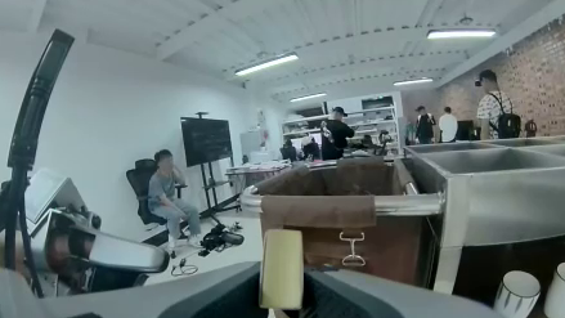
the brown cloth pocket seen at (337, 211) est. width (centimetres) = 4.2
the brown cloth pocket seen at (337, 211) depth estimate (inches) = 9.0
